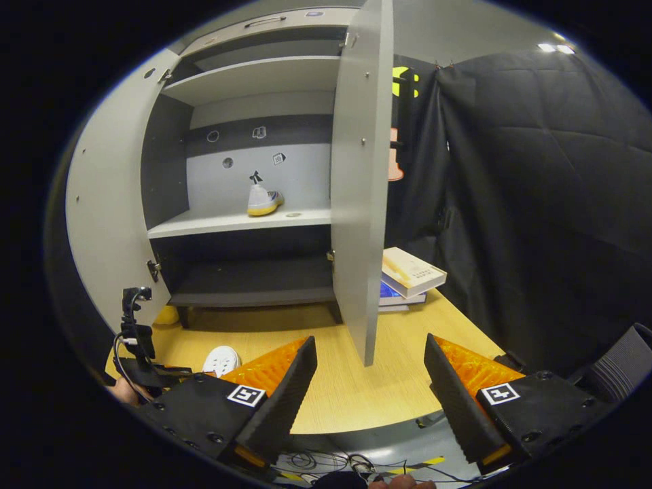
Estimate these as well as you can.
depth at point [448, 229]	943mm
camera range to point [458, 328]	456mm
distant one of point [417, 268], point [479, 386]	point [417, 268]
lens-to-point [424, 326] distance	492mm
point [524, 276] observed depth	534mm
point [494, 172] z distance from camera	630mm
